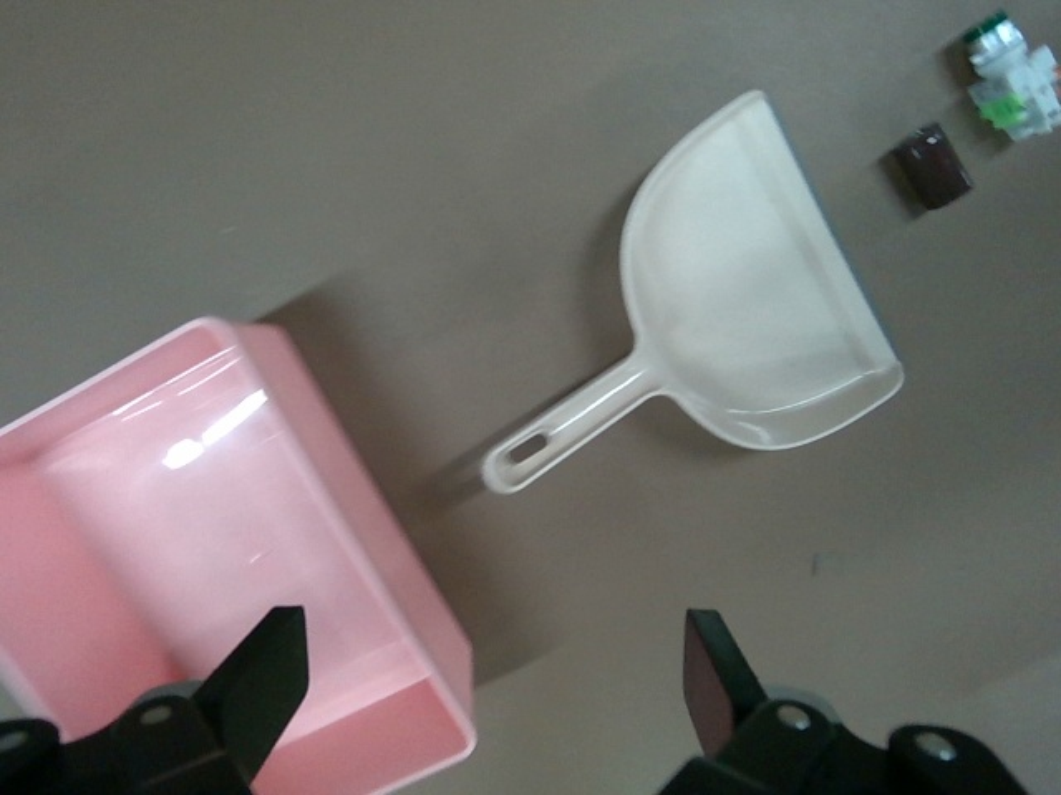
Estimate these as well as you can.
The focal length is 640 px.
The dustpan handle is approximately 31 millimetres in width.
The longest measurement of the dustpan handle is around 129 millimetres.
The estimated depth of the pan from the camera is 466 millimetres.
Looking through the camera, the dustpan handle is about 407 millimetres away.
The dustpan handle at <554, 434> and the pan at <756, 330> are 176 millimetres apart.
